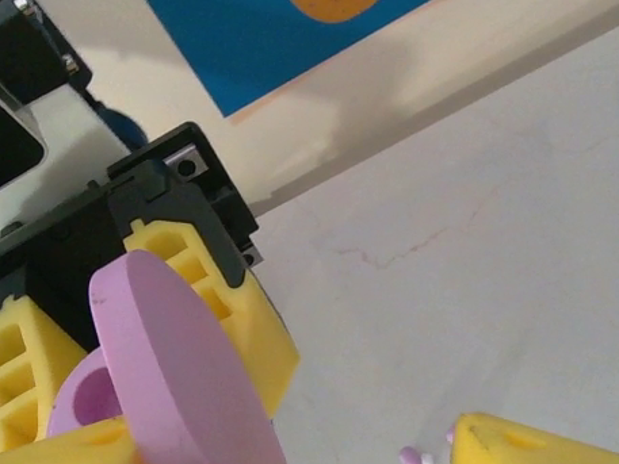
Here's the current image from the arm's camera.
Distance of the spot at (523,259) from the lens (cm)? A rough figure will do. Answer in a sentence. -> The spot at (523,259) sits 49 cm from the camera.
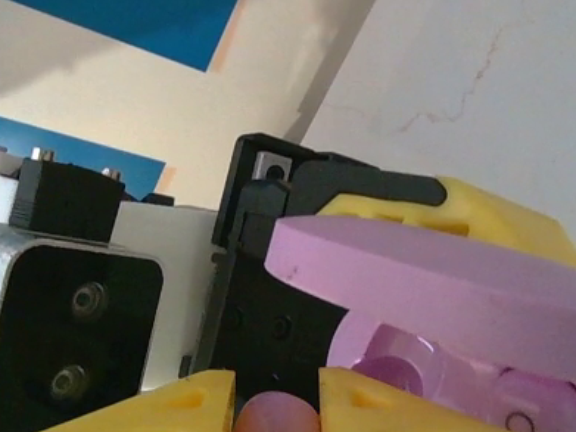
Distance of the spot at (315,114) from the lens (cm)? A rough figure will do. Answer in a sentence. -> The spot at (315,114) sits 74 cm from the camera.
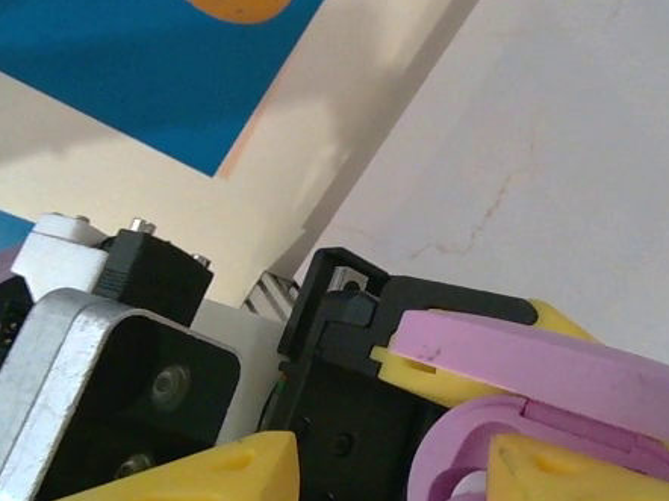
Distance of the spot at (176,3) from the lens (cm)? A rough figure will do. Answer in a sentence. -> The spot at (176,3) sits 58 cm from the camera.
